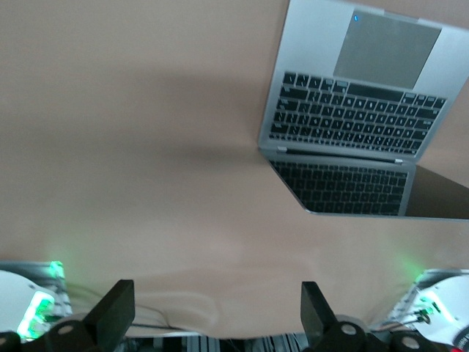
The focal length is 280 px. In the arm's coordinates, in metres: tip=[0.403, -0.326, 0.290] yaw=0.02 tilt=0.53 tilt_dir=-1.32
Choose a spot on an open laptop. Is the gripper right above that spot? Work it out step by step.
Open laptop: at (352, 125)
Going straight down, the gripper lands at: (200, 108)
Offset right in the picture ~ 0.234 m
Offset up in the picture ~ -0.041 m
Picture right, in the arm's axes = (cos(yaw), sin(yaw)) = (cos(0.02), sin(0.02)) = (1.000, 0.020)
Picture up, in the arm's axes = (-sin(yaw), cos(yaw)) = (-0.020, 1.000)
Move = offset right * picture right + offset up * picture up = 0.234 * (1.000, 0.020) + (-0.041) * (-0.020, 1.000) = (0.235, -0.036) m
New position = tip + move = (0.403, -0.326) + (0.235, -0.036) = (0.638, -0.362) m
Length of the move = sqrt(0.235**2 + (-0.036)**2) = 0.238 m
Lined up (within 0.02 m)? 0.238 >= 0.02, so no
